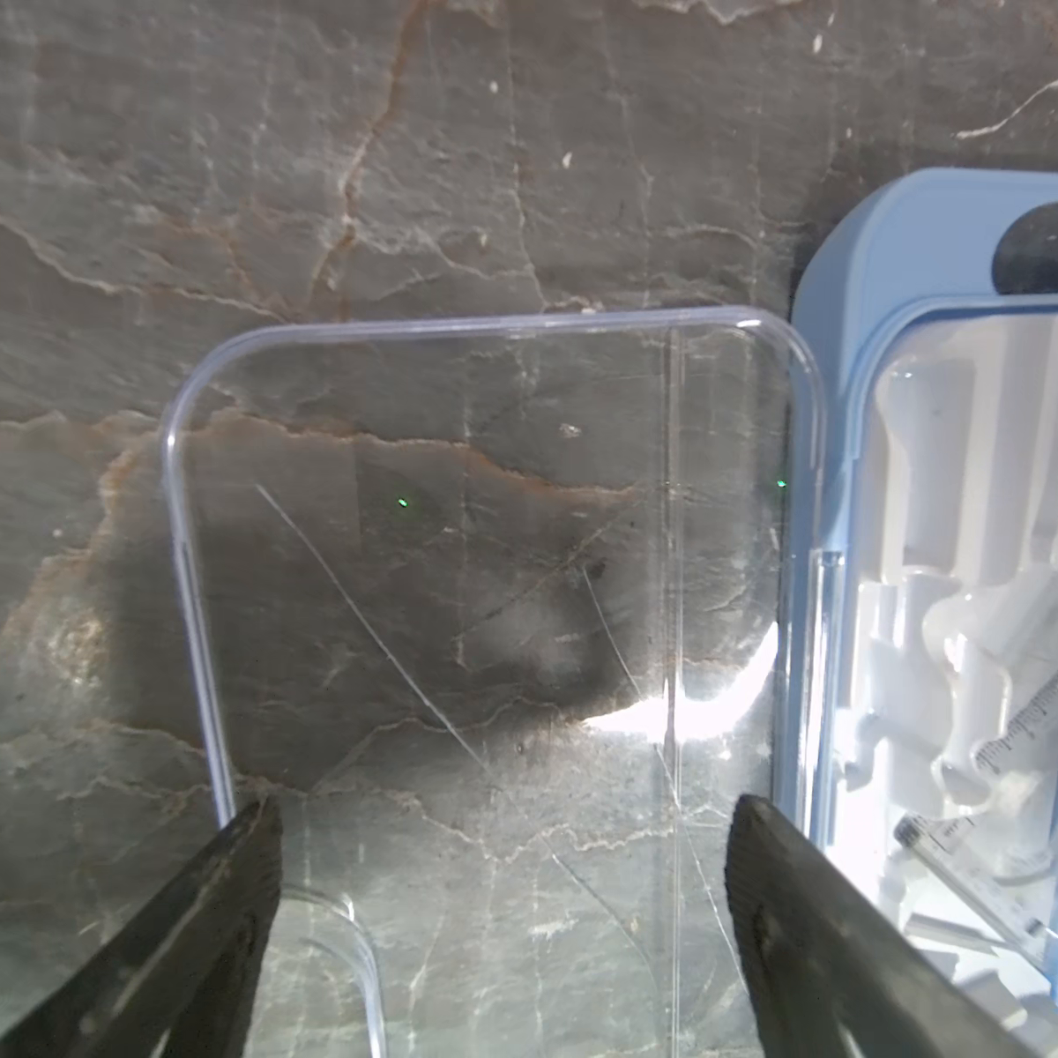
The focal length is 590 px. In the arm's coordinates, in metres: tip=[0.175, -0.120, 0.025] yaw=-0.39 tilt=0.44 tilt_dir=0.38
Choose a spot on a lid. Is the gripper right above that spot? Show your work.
Lid: pixel (492, 519)
Where the gripper would land: (477, 787)
Offset right in the picture ≈ 0.003 m
Offset up in the picture ≈ 0.048 m
Picture right, in the arm's axes = (cos(yaw), sin(yaw)) = (cos(-0.39), sin(-0.39)) = (0.925, -0.380)
Picture up, in the arm's axes = (-sin(yaw), cos(yaw)) = (0.380, 0.925)
Move = offset right · picture right + offset up · picture up = 0.003 · (0.925, -0.380) + 0.048 · (0.380, 0.925) = (0.021, 0.043) m
Goal = tip + move = (0.175, -0.120) + (0.021, 0.043) = (0.196, -0.077) m
Distance to move = √(0.021² + 0.043²) = 0.048 m
Lined up (within 0.02 m)? 0.048 ≥ 0.02, so no
